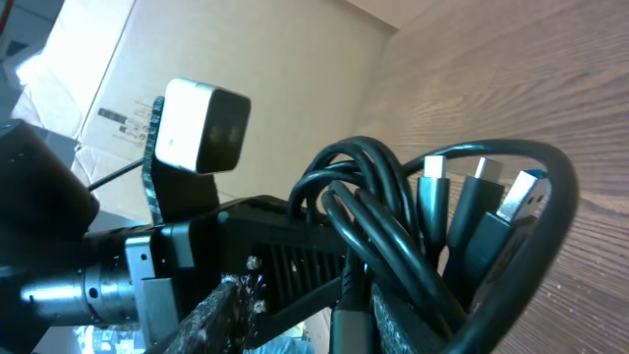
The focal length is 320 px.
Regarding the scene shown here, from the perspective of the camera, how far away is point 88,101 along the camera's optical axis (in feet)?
2.625

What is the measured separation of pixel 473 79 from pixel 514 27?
0.082 m

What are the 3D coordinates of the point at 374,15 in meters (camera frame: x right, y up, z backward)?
(0.172, 0.436, -0.867)

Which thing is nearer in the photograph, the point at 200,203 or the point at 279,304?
the point at 279,304

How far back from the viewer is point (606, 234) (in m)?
0.248

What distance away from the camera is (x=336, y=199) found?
0.113 metres

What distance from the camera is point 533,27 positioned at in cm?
40.4

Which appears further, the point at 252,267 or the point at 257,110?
the point at 257,110

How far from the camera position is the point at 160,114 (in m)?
0.151

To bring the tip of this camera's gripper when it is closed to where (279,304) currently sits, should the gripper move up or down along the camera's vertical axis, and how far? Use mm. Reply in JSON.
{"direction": "down", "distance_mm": 26}

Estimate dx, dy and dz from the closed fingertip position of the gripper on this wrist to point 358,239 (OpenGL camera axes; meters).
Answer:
(0.015, 0.015, -0.004)

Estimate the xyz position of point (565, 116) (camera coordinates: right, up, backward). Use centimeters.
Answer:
(25.4, 5.9, -31.6)

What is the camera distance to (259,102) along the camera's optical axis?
0.889 m

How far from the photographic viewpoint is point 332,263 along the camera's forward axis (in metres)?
0.150

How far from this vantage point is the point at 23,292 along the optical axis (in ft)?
0.572

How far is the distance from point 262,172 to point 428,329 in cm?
86.3

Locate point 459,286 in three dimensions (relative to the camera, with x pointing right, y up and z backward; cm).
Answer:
(4.4, -3.3, -9.4)

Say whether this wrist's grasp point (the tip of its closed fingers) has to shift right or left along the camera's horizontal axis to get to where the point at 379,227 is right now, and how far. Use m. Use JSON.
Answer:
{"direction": "right", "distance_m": 0.020}

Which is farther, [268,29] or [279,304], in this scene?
[268,29]

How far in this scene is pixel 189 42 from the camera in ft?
2.752

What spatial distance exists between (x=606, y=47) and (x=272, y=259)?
37.4cm

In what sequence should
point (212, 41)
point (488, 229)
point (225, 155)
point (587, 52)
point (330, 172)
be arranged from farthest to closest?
1. point (212, 41)
2. point (587, 52)
3. point (225, 155)
4. point (330, 172)
5. point (488, 229)

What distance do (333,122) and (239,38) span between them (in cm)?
34.6

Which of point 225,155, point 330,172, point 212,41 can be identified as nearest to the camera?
point 330,172

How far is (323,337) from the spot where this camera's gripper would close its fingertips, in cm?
62.1

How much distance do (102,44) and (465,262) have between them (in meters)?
0.976

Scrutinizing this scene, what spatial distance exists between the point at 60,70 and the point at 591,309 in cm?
105.9
